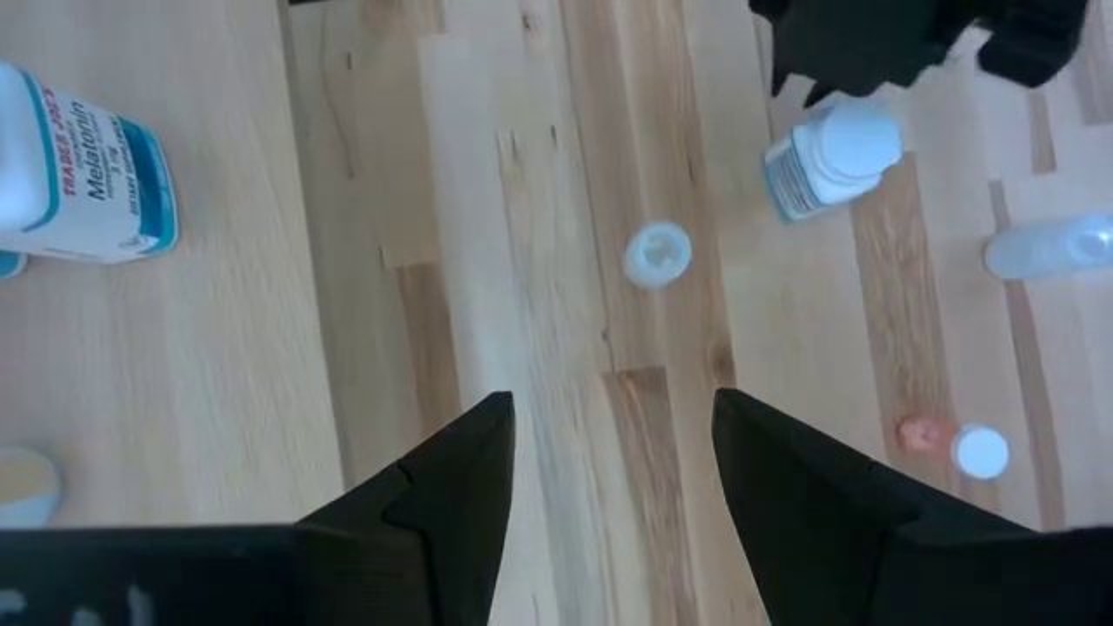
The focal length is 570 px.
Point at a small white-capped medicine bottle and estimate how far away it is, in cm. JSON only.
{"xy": [828, 162], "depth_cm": 28.1}
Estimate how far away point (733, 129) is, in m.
0.362
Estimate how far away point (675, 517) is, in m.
0.356
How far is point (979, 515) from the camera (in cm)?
6.1
